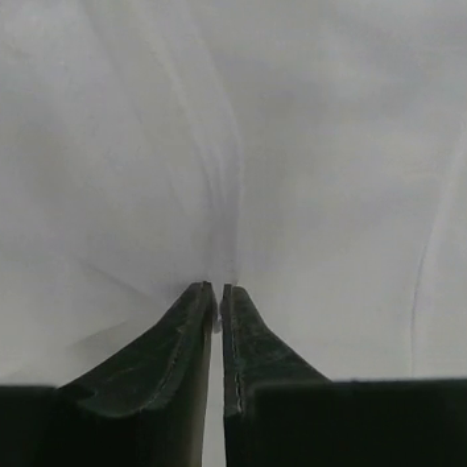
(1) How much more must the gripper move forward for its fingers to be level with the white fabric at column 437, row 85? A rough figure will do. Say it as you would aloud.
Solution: six centimetres
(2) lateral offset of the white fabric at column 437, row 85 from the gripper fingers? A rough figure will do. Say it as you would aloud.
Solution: right: seven centimetres
